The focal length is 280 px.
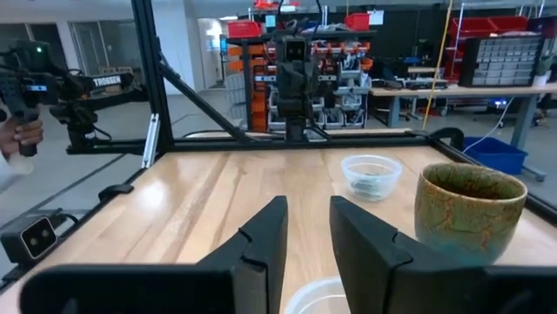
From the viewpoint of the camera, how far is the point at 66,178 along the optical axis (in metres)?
2.843

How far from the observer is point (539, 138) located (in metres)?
3.379

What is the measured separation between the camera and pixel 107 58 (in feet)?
15.366

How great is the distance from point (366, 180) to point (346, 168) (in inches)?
1.88

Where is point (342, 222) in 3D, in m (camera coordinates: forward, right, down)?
(0.089, 0.020, 0.020)

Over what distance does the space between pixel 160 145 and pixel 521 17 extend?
4449mm

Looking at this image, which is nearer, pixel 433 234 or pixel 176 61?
pixel 433 234

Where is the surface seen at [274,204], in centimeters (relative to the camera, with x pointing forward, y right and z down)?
(9.7, -0.2, 1.5)

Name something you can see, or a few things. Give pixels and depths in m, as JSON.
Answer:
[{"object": "brown-green mug", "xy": [471, 214], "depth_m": 0.274}]

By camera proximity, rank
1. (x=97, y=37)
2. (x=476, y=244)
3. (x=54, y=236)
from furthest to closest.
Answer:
(x=97, y=37) → (x=54, y=236) → (x=476, y=244)

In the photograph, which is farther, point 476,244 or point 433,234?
point 433,234

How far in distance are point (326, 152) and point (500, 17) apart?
403.6 cm

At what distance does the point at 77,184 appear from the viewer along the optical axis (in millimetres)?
2697

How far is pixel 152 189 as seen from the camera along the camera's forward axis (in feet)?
1.840

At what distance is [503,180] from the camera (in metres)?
0.317

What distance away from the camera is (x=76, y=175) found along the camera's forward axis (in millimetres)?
2909

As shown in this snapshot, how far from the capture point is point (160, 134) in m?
0.748

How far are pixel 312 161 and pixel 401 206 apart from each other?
249 millimetres
